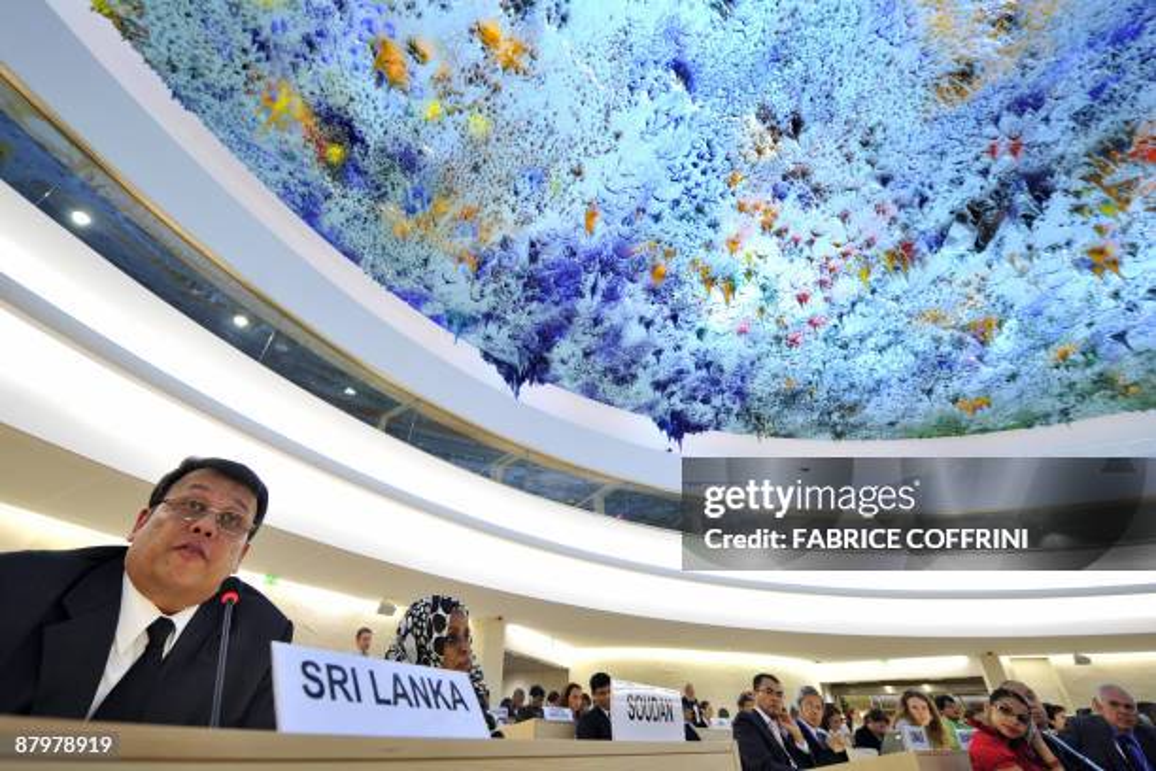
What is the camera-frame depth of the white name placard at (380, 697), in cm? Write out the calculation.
Edges: (273, 687), (476, 695)
Actual size across the line of sight: about 27.8 cm
Size in pixels = sqrt((476 - 273)^2 + (695 - 687)^2) = 203 px
Focal length: about 610 px
Distance = focal length * actual size / size in pixels = 610 * 27.8 / 203 = 83.5 cm
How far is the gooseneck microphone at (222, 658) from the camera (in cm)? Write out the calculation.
Edges: (229, 588), (218, 727)
Actual size across the line of sight: about 24.9 cm
Size in pixels = sqrt((229 - 218)^2 + (727 - 588)^2) = 139 px
Distance = focal length * actual size / size in pixels = 610 * 24.9 / 139 = 109.3 cm
